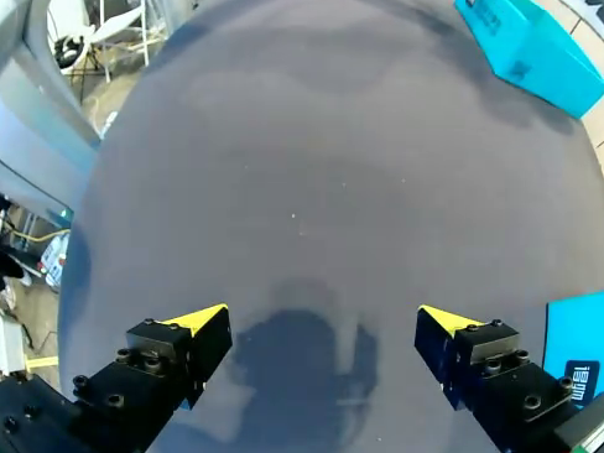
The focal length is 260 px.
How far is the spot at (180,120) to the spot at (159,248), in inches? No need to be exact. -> About 7 in apart.
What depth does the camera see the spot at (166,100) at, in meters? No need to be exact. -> Somewhere near 0.31 m.
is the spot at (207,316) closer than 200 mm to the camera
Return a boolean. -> true
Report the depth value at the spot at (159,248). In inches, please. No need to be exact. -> 10 in, roughly.
